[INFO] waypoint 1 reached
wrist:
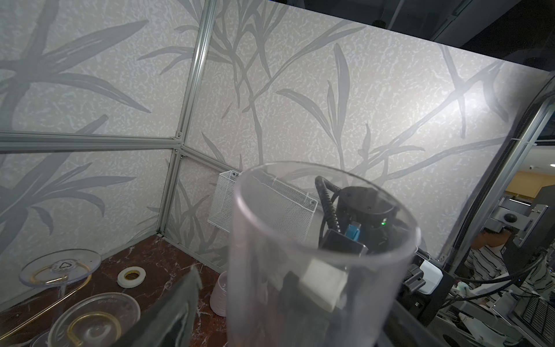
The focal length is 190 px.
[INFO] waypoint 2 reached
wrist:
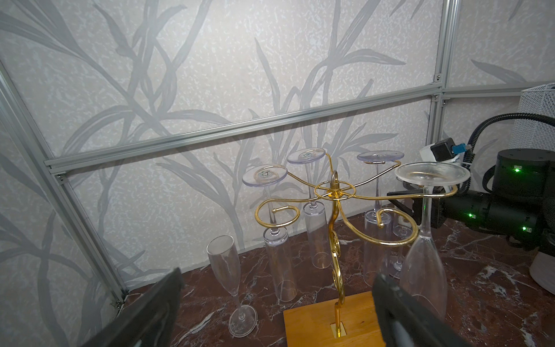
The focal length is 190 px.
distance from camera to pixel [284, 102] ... 60 centimetres
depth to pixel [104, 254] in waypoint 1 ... 68 centimetres
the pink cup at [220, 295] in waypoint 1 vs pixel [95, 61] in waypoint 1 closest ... Pixel [95, 61] in waypoint 1
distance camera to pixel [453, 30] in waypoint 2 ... 64 centimetres
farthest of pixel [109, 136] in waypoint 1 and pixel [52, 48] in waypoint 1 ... Pixel [109, 136] in waypoint 1
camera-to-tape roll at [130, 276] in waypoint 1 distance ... 62 centimetres
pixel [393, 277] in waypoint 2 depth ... 49 centimetres
